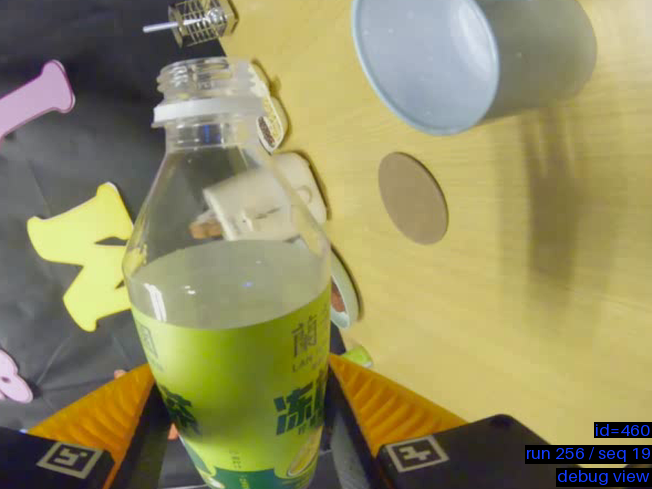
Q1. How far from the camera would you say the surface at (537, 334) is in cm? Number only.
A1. 23.8

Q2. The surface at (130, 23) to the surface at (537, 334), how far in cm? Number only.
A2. 94.2

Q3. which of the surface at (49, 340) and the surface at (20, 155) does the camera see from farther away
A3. surface at (49, 340)

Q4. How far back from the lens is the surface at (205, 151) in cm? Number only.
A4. 7.9

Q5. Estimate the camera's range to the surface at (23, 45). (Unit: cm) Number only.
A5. 48.2

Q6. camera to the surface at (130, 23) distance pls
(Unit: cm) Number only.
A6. 56.1

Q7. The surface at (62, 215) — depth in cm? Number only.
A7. 64.3

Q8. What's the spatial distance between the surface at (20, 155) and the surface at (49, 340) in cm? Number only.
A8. 56.1

